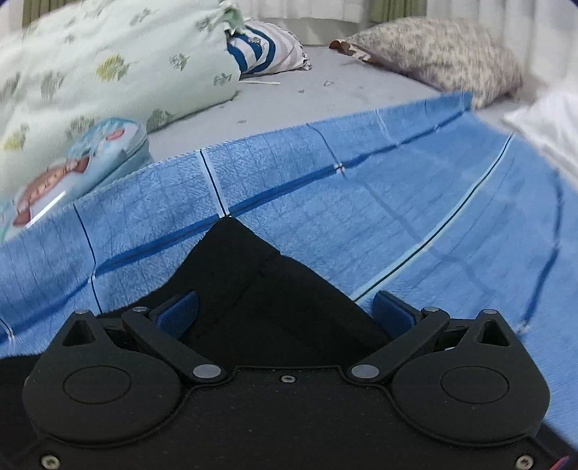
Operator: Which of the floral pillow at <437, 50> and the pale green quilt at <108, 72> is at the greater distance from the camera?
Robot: the floral pillow
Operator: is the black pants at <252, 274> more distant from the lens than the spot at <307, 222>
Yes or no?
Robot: no
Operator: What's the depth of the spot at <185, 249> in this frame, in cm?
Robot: approximately 17.4 centimeters
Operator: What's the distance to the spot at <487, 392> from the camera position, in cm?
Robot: approximately 4.2 centimeters
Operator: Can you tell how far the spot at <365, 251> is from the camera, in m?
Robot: approximately 0.177 meters
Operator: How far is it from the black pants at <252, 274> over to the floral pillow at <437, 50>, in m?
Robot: approximately 0.707 meters
